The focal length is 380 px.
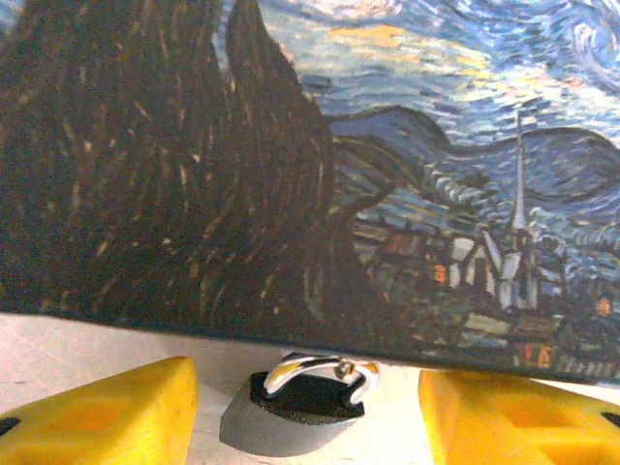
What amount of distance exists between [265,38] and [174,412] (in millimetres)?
75

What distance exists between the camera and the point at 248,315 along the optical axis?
0.061 metres

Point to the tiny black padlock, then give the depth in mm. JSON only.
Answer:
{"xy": [295, 412], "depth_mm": 104}

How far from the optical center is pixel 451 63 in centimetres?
7.2

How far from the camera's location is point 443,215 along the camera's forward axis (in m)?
0.067

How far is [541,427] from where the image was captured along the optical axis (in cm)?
6.0

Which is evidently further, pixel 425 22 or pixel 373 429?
pixel 373 429

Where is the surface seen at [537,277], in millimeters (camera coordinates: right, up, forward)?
(42, -8, 68)

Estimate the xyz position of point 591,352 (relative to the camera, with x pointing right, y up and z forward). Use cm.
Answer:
(5.2, -2.1, 6.8)

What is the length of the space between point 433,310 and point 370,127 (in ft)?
0.110

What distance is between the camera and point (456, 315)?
0.213 feet

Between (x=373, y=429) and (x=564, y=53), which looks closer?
(x=564, y=53)

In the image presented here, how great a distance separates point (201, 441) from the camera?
0.361 feet

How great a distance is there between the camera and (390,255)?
2.54 inches

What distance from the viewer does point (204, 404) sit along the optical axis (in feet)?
0.367

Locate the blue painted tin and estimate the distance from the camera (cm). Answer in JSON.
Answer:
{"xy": [320, 165], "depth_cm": 6.4}

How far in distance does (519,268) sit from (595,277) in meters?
0.016
